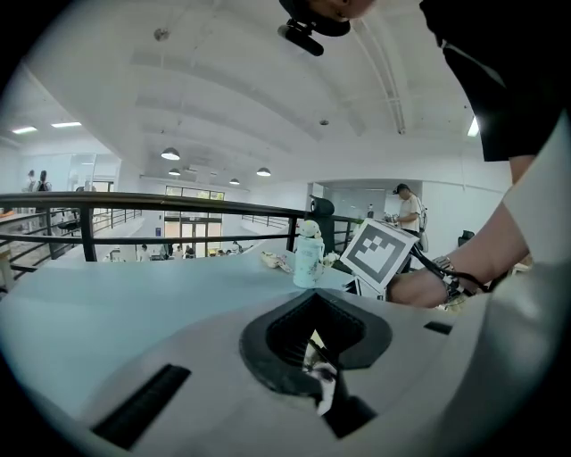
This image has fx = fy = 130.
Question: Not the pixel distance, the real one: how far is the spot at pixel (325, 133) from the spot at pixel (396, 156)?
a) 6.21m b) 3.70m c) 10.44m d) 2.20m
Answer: d

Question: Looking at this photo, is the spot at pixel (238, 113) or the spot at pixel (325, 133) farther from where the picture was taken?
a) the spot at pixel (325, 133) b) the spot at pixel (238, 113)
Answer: a

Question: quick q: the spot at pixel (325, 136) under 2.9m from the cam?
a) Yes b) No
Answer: b

